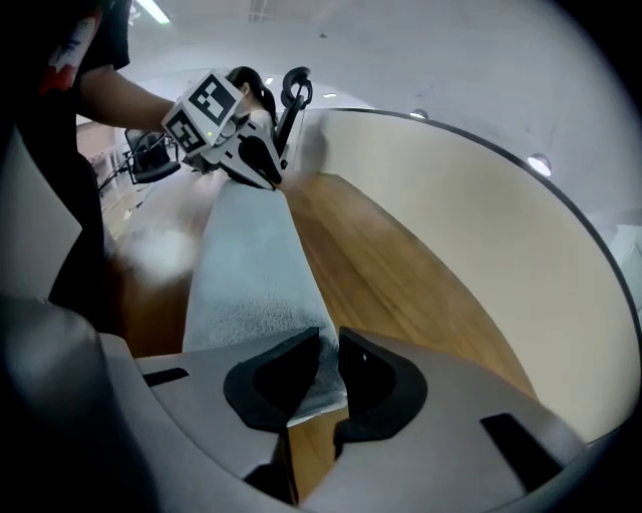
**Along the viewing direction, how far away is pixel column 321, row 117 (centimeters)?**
roughly 59.0cm

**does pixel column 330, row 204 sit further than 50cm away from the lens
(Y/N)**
N

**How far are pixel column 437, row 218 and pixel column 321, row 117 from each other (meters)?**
roughly 0.720m

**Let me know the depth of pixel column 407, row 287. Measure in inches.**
roughly 8.1in

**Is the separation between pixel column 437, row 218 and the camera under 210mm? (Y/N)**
N

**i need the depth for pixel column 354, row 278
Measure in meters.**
roughly 0.195m

